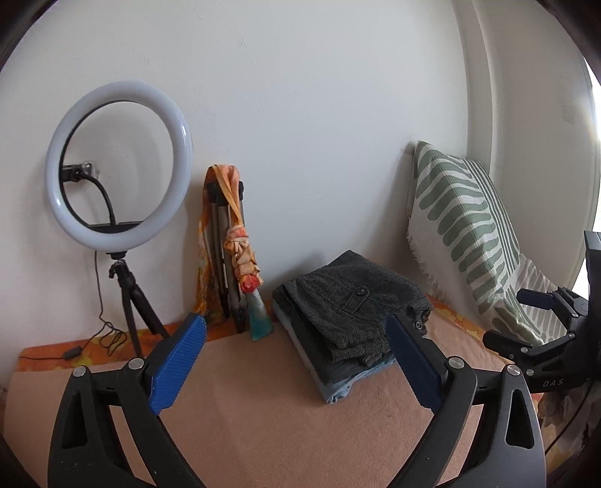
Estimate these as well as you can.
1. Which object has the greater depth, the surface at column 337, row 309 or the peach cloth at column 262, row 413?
the surface at column 337, row 309
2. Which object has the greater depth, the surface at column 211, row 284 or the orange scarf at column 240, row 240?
the surface at column 211, row 284
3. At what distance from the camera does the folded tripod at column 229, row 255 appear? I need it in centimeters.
approximately 36.2 centimeters
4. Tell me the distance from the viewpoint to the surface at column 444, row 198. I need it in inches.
approximately 19.7 inches
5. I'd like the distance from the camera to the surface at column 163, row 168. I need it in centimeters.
approximately 32.3 centimeters
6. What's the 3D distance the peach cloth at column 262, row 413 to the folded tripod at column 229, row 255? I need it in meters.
approximately 0.254 meters
